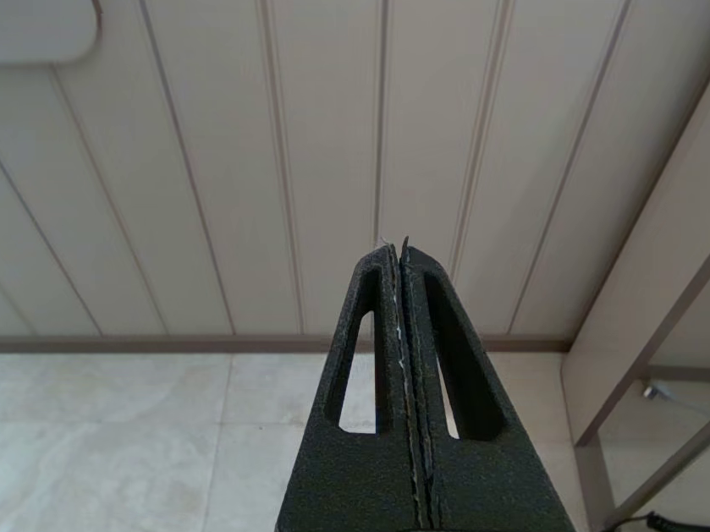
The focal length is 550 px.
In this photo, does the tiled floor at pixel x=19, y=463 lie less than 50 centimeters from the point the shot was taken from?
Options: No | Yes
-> No
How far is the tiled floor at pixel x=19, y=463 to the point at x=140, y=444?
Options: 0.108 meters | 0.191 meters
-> 0.191 meters
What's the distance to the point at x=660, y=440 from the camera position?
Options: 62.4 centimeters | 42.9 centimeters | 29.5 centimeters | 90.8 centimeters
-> 90.8 centimeters
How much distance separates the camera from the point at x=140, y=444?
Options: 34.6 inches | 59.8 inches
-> 34.6 inches
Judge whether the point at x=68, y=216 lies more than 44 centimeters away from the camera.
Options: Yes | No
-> Yes
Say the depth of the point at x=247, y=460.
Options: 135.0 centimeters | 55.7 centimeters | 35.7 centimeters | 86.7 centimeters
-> 86.7 centimeters
